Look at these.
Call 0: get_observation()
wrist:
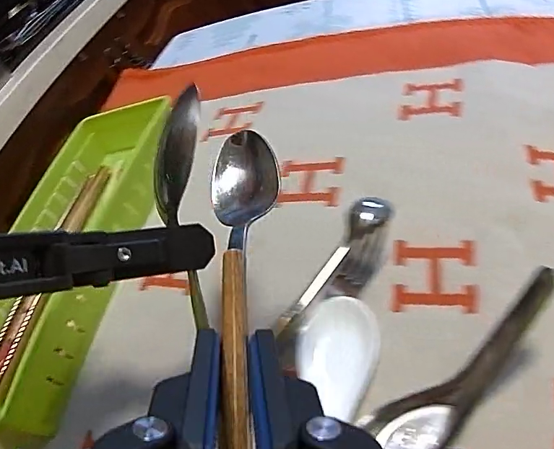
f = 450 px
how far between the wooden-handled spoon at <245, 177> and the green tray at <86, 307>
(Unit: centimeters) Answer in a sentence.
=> The direct distance between the wooden-handled spoon at <245, 177> and the green tray at <86, 307> works out to 18.5 centimetres.
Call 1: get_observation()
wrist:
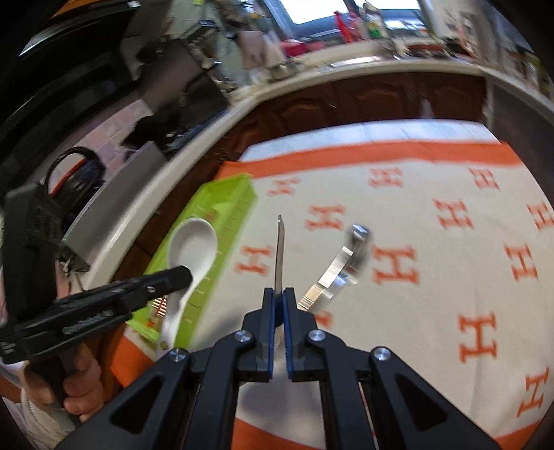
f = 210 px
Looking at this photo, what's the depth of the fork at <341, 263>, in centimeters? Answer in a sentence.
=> In this image, the depth of the fork at <341, 263> is roughly 22.3 centimetres.
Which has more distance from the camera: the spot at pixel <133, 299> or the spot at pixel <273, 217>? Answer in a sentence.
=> Between the spot at pixel <273, 217> and the spot at pixel <133, 299>, the more distant from the lens is the spot at pixel <273, 217>.
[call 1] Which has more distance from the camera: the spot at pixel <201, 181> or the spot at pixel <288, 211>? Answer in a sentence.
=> Of the spot at pixel <288, 211> and the spot at pixel <201, 181>, the camera is farther from the spot at pixel <201, 181>.
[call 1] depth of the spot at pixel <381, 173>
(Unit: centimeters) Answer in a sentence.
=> From where the picture was taken, the spot at pixel <381, 173> is about 28.7 centimetres away.
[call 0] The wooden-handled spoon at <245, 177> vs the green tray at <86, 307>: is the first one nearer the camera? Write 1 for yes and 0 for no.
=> 1
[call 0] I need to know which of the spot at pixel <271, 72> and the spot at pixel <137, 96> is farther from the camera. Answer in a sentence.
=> Between the spot at pixel <271, 72> and the spot at pixel <137, 96>, the object deeper in the scene is the spot at pixel <137, 96>.
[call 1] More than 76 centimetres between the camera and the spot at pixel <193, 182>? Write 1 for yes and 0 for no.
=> 0
